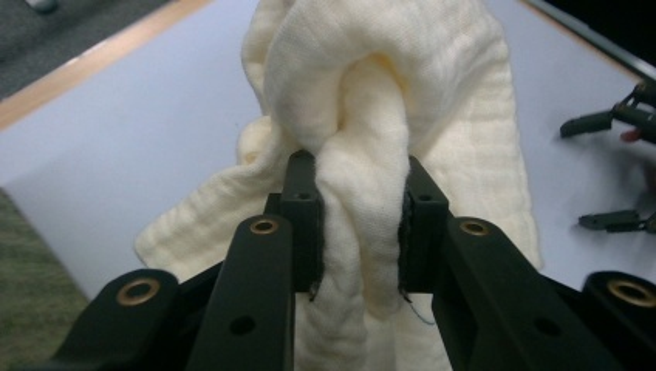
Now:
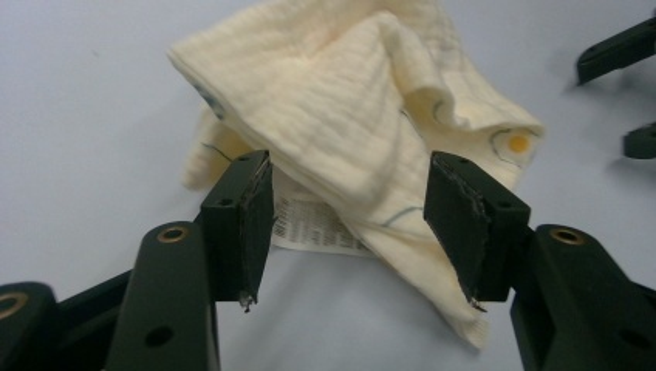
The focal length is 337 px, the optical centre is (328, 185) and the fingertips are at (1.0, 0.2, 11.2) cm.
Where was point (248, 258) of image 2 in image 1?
[387, 297]
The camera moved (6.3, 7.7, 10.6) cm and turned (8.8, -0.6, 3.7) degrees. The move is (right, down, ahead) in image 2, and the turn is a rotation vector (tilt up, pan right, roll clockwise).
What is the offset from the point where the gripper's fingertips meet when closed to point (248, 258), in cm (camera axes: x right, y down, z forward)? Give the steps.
In image 1: (387, 297)
Lens distortion: small
Without the rotation = (387, 297) rotated by (-8.8, 0.6, -3.7) degrees = (404, 354)
Parallax in x = 404 - 248 = 156 px
Pixels from centre = 404 - 328 = 76 px
Depth = (focal length * move right - pixels from centre * move ahead) / parallax = (337 * 6.3 - 76 * 10.6) / 156 = (2123.1 - 805.6) / 156 = 1317.5 / 156 = 8.4 cm
Right of the camera = (x - centre x) * depth / focal length = (248 - 328) * 8.4 / 337 = -2.0 cm
Down from the camera = (y - centre y) * depth / focal length = (258 - 185) * 8.4 / 337 = 1.8 cm
Offset = (right, down, depth) - fingertips = (-2.0, 1.8, 8.4) - (1.0, 0.2, 11.2) = (-3.0, 1.6, -2.8) cm
Between the fingers? maybe
